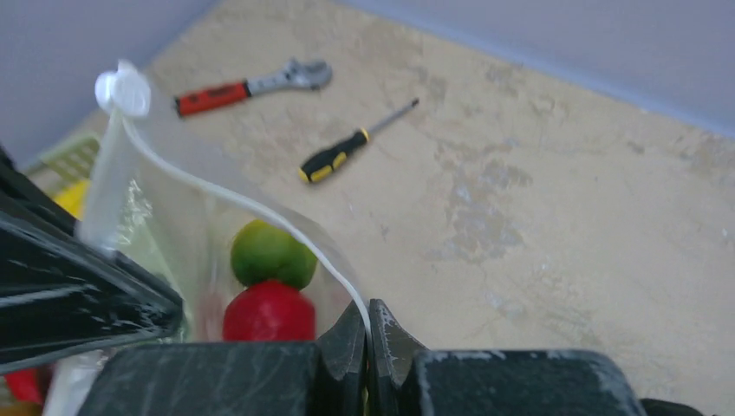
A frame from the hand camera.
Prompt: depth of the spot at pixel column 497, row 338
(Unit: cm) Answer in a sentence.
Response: The depth of the spot at pixel column 497, row 338 is 38.9 centimeters.

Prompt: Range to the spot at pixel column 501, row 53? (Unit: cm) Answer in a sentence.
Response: The estimated depth of the spot at pixel column 501, row 53 from the camera is 57.2 centimeters.

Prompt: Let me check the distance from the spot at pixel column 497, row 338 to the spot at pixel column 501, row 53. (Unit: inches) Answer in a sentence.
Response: Measured point to point, the spot at pixel column 497, row 338 and the spot at pixel column 501, row 53 are 16.6 inches apart.

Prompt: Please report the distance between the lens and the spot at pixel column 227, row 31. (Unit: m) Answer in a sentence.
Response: The range from the camera to the spot at pixel column 227, row 31 is 0.625 meters.

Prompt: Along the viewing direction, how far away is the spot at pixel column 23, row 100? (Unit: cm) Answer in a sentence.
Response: The estimated depth of the spot at pixel column 23, row 100 from the camera is 49.9 centimeters.

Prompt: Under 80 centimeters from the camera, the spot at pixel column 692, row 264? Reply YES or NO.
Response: YES

